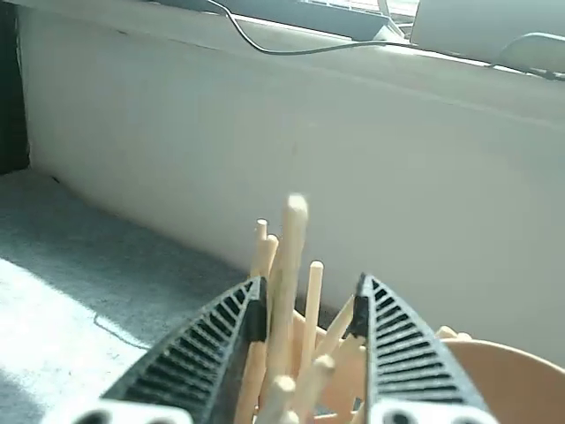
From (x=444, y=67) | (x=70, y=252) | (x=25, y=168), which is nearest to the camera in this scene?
(x=444, y=67)

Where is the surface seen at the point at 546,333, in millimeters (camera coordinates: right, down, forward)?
(222, 106, 349)

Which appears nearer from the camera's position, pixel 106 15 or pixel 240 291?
pixel 240 291

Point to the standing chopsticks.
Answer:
(294, 247)

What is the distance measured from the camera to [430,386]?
0.082 metres

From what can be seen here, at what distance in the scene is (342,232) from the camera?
413 millimetres

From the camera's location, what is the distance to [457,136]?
0.325m

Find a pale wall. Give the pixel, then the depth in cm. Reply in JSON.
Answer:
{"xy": [264, 116], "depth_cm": 40.8}

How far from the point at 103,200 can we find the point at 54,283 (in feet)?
0.521

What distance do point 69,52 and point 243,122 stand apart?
0.279m

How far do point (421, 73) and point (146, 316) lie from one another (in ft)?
0.995

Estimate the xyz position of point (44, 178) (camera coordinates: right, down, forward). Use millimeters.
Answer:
(-320, -44, 515)

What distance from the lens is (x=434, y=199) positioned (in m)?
0.354

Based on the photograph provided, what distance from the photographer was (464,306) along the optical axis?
37.7 cm

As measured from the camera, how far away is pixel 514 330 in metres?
0.362

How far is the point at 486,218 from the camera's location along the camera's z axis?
1.110 ft

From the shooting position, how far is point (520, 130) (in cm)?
30.1

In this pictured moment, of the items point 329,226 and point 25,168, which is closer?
point 329,226

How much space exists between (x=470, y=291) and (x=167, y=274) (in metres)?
0.289
